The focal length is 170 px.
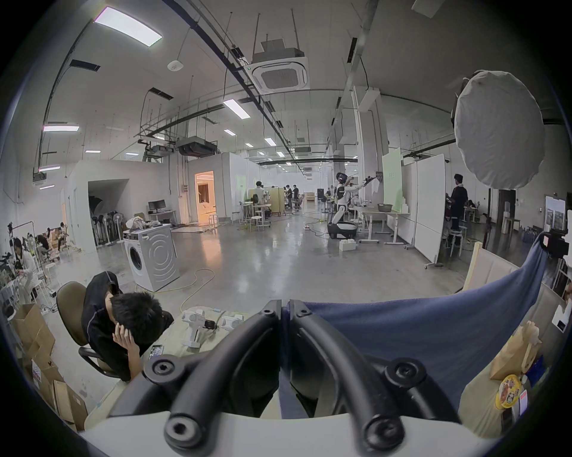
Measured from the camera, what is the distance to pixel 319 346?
61mm

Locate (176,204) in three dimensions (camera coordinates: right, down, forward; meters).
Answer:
(-4.520, -1.020, 6.046)

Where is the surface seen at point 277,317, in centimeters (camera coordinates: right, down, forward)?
(-0.5, 4.8, 8.5)

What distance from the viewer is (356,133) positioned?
5.678m

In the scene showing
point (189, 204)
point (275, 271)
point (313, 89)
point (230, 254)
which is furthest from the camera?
point (189, 204)

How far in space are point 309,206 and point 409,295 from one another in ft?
17.755

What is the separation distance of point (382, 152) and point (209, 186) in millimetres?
6815

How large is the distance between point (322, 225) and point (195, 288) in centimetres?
402.0

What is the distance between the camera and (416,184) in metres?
2.659

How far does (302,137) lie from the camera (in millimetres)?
6869

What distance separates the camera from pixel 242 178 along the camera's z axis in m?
7.008

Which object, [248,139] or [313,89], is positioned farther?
[248,139]

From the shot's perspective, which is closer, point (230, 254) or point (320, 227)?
point (230, 254)

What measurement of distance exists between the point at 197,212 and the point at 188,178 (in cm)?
164.5

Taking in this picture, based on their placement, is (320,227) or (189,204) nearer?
(320,227)

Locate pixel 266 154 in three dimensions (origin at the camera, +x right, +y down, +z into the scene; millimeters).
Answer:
(-872, -3307, 6974)

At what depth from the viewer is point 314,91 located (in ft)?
14.743

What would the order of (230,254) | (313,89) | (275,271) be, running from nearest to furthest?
(275,271) < (230,254) < (313,89)

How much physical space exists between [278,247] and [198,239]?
2.507 metres

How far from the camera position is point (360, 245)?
3425 mm

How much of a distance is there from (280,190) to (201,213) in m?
3.483

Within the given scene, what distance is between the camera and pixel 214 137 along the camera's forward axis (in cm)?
598.3

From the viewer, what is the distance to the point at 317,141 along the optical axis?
22.613 feet
